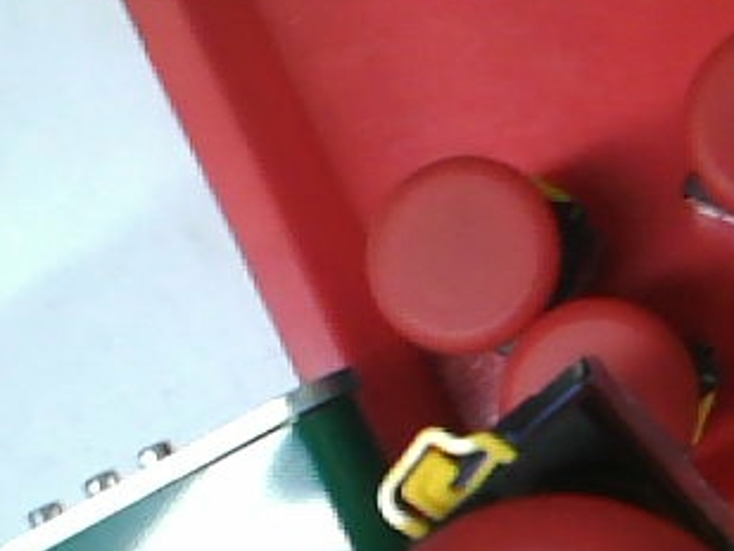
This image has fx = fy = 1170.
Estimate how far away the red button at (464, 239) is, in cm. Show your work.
Real span: about 3.8 cm
Edges: (464, 157), (464, 352)
Span in pixels = 352 - 157 = 195 px
Distance from the camera = focal length * real span / span in pixels = 1170 * 3.8 / 195 = 22.8 cm
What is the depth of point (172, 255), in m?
0.318
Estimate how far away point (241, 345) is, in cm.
31.5
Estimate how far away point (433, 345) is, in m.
0.228
